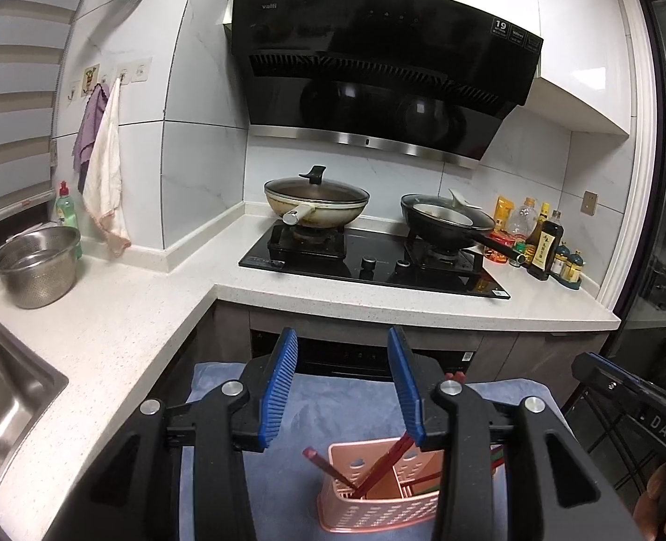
Looking through the camera, pixel 433,37 is about 0.535 metres away.
Of the pair pixel 220,66 and pixel 461,402, the one farther out is pixel 220,66.
Judging by eye, pixel 228,129 is 0.829 metres from the camera.
Seen from the camera, pixel 296,298 lies at a depth of 0.615 metres.
